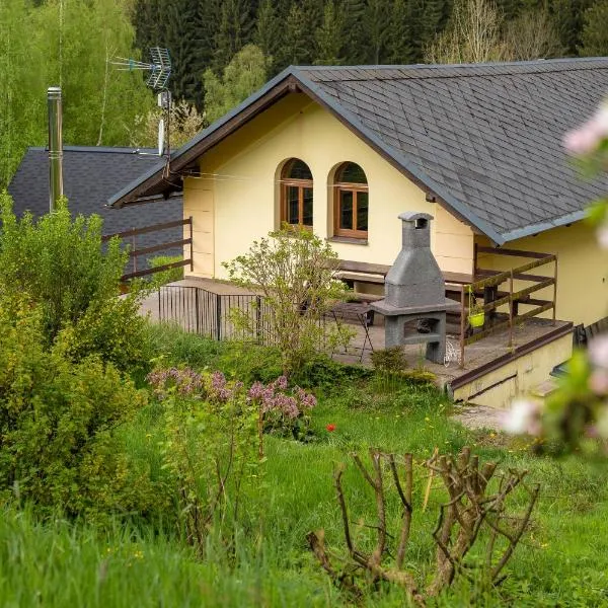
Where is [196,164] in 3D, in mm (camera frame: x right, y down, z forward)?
(-1710, -2208, 19891)

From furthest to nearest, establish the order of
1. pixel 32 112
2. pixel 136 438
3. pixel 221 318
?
pixel 32 112
pixel 221 318
pixel 136 438

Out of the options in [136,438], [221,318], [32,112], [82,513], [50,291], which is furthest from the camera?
[32,112]

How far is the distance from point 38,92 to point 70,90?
4.99 meters

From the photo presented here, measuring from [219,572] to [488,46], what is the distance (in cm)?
5189

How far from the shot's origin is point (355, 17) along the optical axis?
66.8 metres

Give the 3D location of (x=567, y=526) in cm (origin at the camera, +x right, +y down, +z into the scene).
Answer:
(190, 160, 902)

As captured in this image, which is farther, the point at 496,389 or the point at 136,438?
the point at 496,389

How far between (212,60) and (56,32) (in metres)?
20.8

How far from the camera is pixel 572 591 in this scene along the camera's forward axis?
24.4ft

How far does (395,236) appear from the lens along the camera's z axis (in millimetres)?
17859

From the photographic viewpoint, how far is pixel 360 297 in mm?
17078

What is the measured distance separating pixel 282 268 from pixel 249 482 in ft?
22.2

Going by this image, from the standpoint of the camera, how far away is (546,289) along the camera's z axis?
18.5 m

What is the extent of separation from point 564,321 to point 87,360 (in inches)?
427

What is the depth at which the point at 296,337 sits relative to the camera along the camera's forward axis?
14539mm

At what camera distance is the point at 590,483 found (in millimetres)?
10383

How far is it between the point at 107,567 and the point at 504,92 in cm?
1740

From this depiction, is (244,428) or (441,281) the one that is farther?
(441,281)

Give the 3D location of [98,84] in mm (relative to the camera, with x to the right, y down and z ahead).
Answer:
(-8215, -8783, 50250)

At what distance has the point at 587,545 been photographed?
8.55 meters

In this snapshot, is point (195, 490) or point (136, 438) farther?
point (136, 438)

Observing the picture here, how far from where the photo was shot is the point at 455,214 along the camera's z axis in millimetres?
15945
